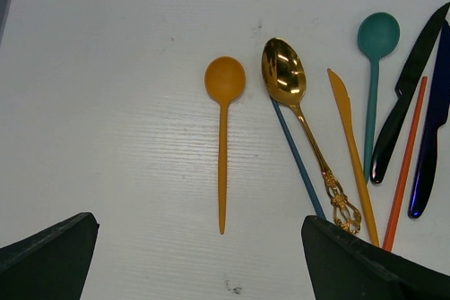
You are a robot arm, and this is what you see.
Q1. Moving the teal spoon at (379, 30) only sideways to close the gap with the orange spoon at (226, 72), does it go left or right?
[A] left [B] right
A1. A

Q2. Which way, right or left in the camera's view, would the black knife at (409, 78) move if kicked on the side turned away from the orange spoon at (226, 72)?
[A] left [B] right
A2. A

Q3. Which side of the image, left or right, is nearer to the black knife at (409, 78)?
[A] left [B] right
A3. B

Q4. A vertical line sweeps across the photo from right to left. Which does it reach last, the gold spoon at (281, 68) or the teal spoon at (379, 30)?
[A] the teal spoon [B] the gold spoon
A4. B

